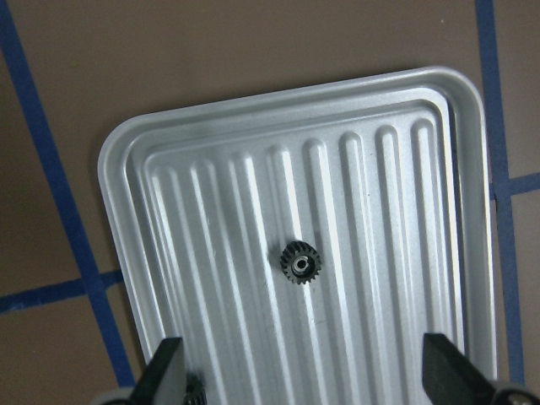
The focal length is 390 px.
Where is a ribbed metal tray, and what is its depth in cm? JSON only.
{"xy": [366, 169], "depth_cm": 21.8}
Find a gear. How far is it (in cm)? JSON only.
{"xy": [300, 259], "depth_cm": 21.6}
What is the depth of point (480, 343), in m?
0.248
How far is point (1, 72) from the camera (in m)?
0.192
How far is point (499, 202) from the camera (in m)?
0.235
